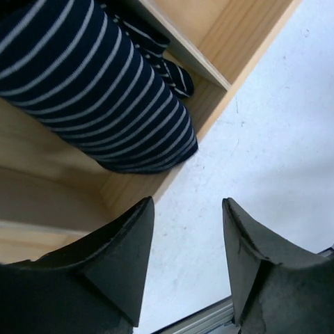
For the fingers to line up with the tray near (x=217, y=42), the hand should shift 1.6 centimeters to the right.
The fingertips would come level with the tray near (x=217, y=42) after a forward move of 8.8 centimeters.
